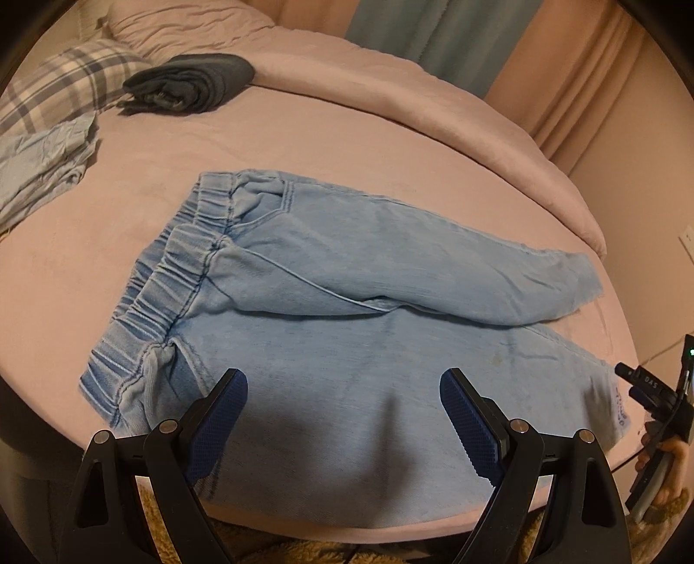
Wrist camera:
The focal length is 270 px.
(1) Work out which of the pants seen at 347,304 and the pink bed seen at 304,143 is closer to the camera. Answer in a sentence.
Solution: Of the pants seen at 347,304 and the pink bed seen at 304,143, the one in front from the camera's view is the pants.
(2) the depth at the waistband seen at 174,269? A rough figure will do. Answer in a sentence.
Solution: Seen from the camera, the waistband seen at 174,269 lies at a depth of 136 millimeters.
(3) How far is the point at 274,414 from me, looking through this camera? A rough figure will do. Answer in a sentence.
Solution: From where the picture was taken, the point at 274,414 is about 141 millimeters away.
